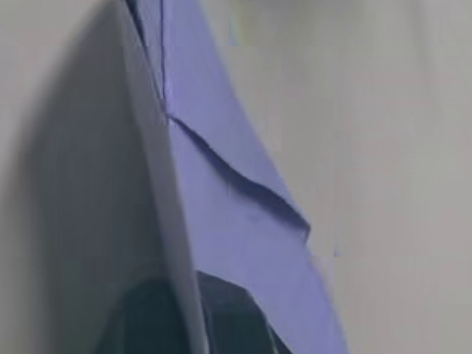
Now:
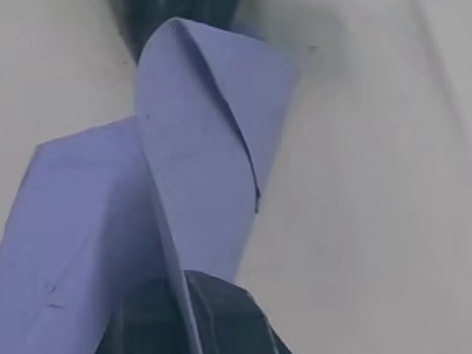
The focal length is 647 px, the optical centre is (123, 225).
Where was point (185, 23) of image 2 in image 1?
moved
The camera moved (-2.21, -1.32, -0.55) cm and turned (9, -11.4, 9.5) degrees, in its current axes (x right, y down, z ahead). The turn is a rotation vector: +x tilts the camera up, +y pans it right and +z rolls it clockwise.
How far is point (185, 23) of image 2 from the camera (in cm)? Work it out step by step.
In image 1: it moved, so can't triangulate
Estimated depth ≈ 13.0 cm
